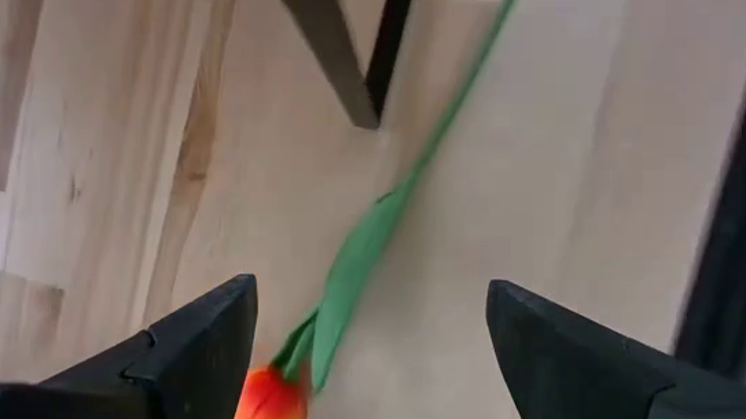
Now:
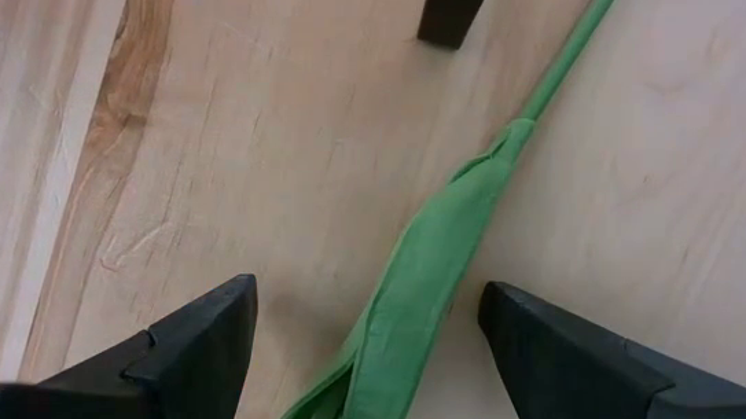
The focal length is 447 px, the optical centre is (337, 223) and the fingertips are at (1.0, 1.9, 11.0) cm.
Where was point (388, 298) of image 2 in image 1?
[330, 291]
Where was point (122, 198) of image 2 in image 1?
[194, 221]
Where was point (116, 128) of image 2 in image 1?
[187, 181]
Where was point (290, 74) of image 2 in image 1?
[284, 148]
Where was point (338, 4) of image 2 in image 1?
[309, 106]
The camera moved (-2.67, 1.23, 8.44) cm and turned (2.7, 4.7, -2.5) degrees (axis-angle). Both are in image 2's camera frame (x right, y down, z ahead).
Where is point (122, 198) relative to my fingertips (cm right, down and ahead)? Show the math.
In image 1: (194, 221)
Lens distortion: small
Without the rotation = (194, 221) rotated by (-2.7, -4.7, 2.5) degrees = (152, 235)
Shift in y = 235 − 198 = 37 px
Pixels from centre = 235 − 223 = 12 px
Depth = (focal length × move down − pixels from centre × move ahead) ÷ shift = (447 × 1.23 − 12 × 8.44) ÷ 37 = (549.81 − 101.28) ÷ 37 = 448.53 ÷ 37 = 12.1 cm
Right of the camera = (x − centre x) × depth ÷ focal length = (122 − 337) × 12.1 ÷ 447 = -5.8 cm
Down from the camera = (y − centre y) × depth ÷ focal length = (198 − 223) × 12.1 ÷ 447 = -0.7 cm
From the fingertips = (right, down, depth) − fingertips = (-5.8, -0.7, 12.1) − (1.0, 1.9, 11.0) = (-6.8, -2.6, 1.1) cm
If I closed now, would that point be between the fingertips? no
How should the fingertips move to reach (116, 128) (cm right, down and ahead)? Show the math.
In image 1: (187, 181)
Lens distortion: small
Without the rotation = (187, 181) rotated by (-2.7, -4.7, 2.5) degrees = (147, 194)
Shift in y = 194 − 128 = 66 px
Pixels from centre = 194 − 223 = -29 px
Depth = (focal length × move down − pixels from centre × move ahead) ÷ shift = (447 × 1.23 − (-29) × 8.44) ÷ 66 = (549.81 − (-244.76)) ÷ 66 = 794.57 ÷ 66 = 12.0 cm
Right of the camera = (x − centre x) × depth ÷ focal length = (116 − 337) × 12.0 ÷ 447 = -5.9 cm
Down from the camera = (y − centre y) × depth ÷ focal length = (128 − 223) × 12.0 ÷ 447 = -2.6 cm
From the fingertips = (right, down, depth) − fingertips = (-5.9, -2.6, 12.0) − (1.0, 1.9, 11.0) = (-6.9, -4.5, 1.0) cm
If I closed now, would that point be between the fingertips? no
